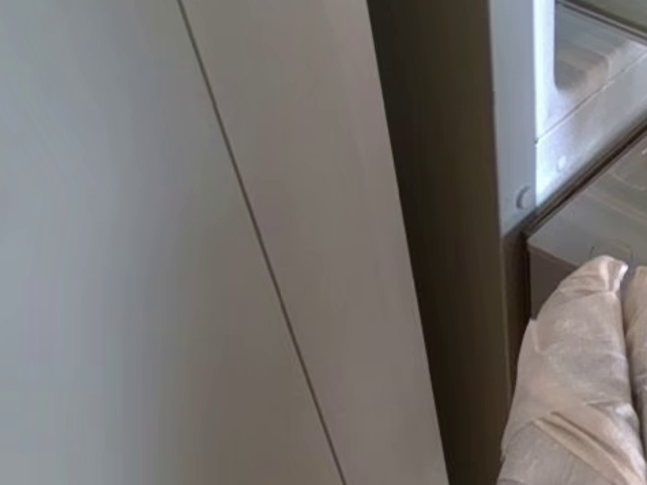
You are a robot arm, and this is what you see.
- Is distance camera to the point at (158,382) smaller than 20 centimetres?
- Nope.
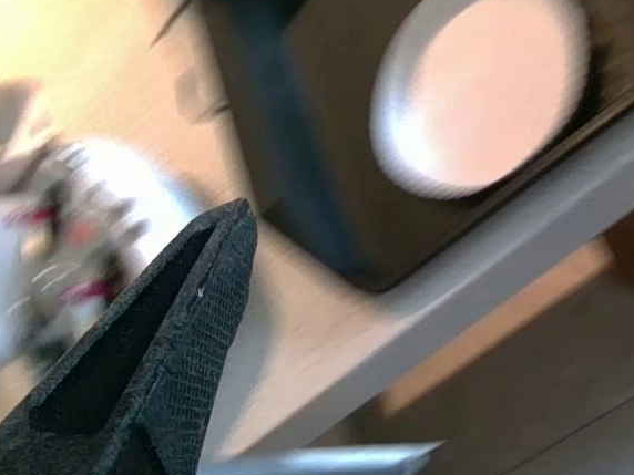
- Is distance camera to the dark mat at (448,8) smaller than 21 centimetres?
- Nope.
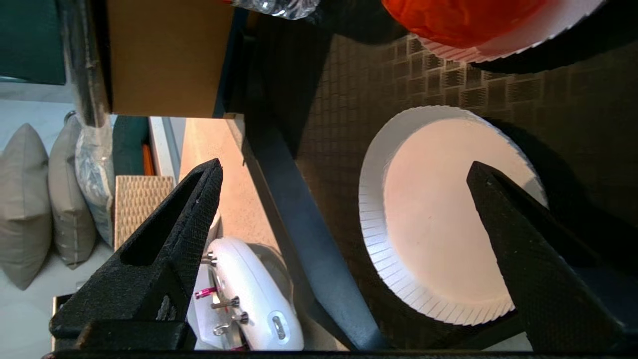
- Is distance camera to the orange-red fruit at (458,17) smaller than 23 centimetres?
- Yep.
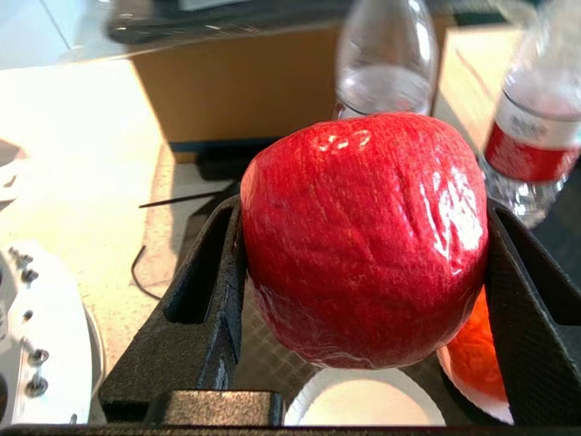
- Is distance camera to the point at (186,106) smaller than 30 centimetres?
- Nope.
